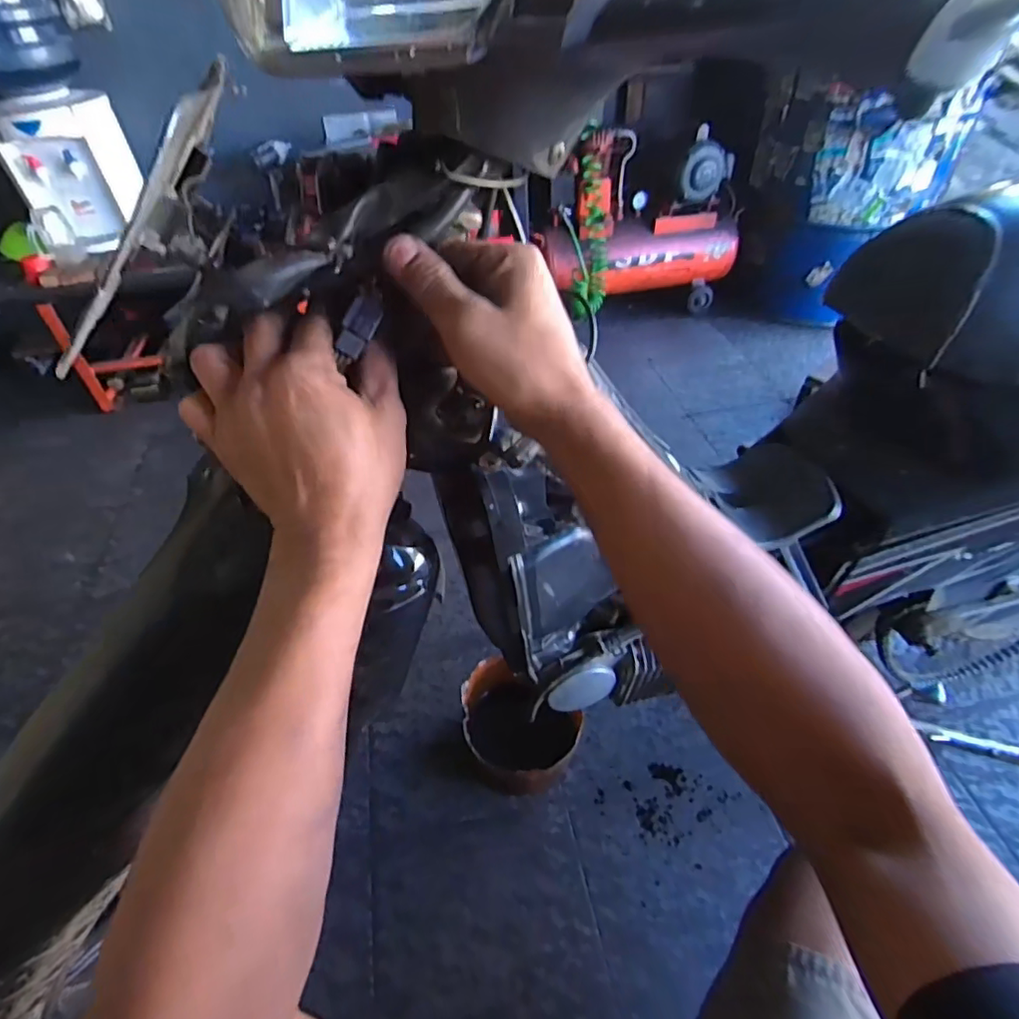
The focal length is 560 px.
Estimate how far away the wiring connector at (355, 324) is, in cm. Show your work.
Edge pixels: (377, 292), (342, 362)
Real size ≈ 4.2 cm
Size in pixels = √((377 − 342)² + (362 − 292)²) = 78 px
Distance from the camera = focal length × real size / size in pixels = 560 × 4.2 / 78 = 30.2 cm
